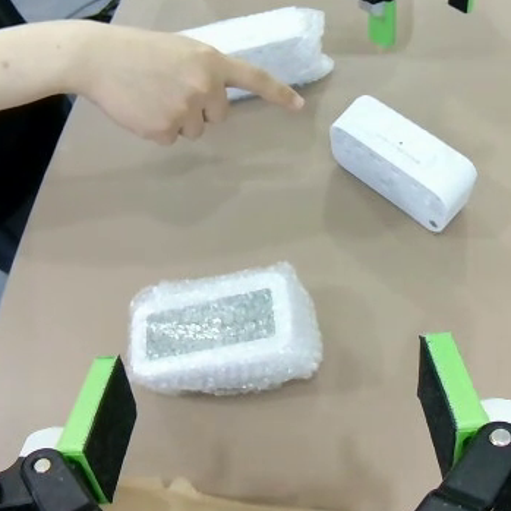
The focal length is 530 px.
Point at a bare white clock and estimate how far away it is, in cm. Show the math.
Pixel: (401, 158)
Edge pixels: (340, 115), (463, 205)
Size in pixels = √((463 − 340)² + (205 − 115)²) = 152 px
Physical size ≈ 13.7 cm
Distance from the camera = focal length × physical size ÷ size in pixels = 530 × 13.7 ÷ 152 = 47.8 cm
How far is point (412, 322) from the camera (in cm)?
44.7
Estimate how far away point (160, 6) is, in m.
0.699
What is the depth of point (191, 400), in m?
0.440
